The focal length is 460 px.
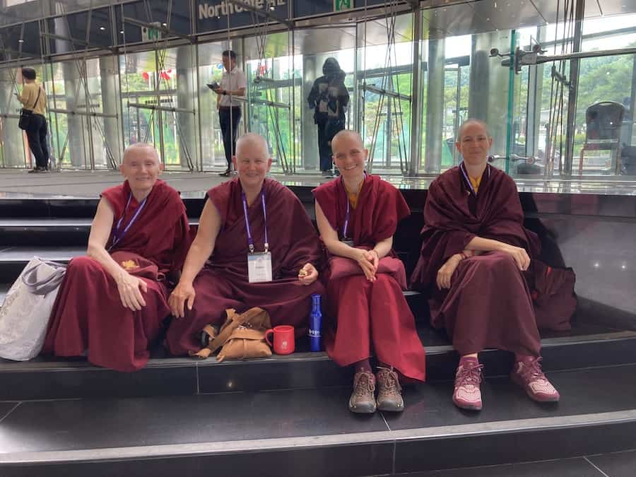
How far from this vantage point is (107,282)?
1973 millimetres

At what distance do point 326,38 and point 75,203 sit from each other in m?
5.16

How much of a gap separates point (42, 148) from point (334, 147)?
761 centimetres

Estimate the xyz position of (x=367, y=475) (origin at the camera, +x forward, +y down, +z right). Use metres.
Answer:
(1.73, 0.88, 0.18)

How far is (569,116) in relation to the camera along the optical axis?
399 cm

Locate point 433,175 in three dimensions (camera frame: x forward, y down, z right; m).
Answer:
(6.12, -0.83, 1.53)

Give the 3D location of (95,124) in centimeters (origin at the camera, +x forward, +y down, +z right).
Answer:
(995, -246, -479)

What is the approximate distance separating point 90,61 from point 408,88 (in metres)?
7.18

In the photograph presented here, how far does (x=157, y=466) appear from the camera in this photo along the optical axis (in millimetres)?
1643

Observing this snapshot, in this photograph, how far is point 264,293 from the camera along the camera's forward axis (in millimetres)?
2275

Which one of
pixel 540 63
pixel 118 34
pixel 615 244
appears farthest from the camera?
pixel 118 34

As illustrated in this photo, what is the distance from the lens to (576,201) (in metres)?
2.44

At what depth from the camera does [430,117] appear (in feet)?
20.7

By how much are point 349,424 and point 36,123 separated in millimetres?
7730

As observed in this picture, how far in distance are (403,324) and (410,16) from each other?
5475mm

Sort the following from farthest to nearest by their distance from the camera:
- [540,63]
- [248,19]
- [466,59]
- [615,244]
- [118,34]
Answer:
1. [118,34]
2. [248,19]
3. [466,59]
4. [540,63]
5. [615,244]

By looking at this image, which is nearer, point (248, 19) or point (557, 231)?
point (557, 231)

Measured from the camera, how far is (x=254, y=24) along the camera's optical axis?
7441 millimetres

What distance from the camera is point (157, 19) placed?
27.3 feet

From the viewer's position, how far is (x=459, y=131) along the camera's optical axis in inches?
98.1

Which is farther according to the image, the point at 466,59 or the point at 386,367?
the point at 466,59

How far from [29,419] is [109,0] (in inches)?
365

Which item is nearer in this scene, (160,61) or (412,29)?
(412,29)
